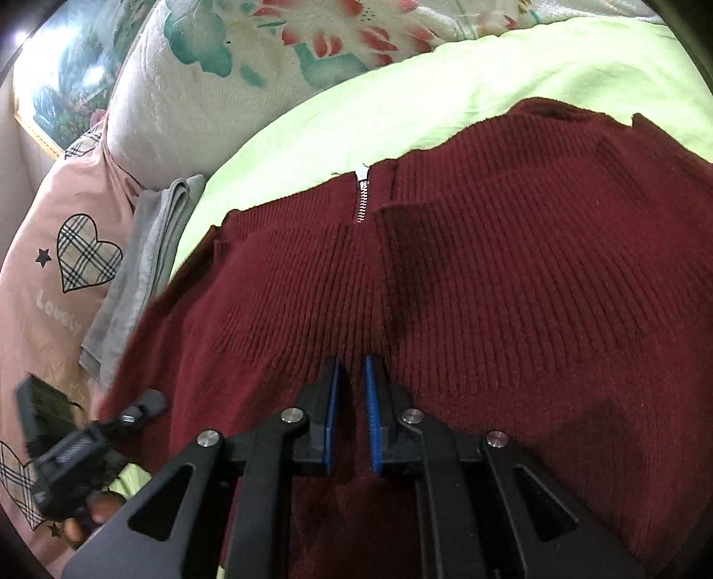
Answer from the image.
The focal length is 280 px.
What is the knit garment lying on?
A light green cloth
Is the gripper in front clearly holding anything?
No, its two jaws are slightly apart in front of the knit garment, and nothing is clearly gripped.
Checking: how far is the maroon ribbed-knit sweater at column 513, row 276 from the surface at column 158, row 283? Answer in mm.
526
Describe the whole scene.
A dark red ribbed garment with a zip is spread over a light green cloth, with two black gripper jaws in front of it. Behind it are a pale floral fabric, a folded grey cloth and a pink fabric with a checked heart. At the left, fingers can be seen by a blurry black device.
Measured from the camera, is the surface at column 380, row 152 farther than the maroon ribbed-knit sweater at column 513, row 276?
yes
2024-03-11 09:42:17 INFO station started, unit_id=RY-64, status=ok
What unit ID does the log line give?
RY-64
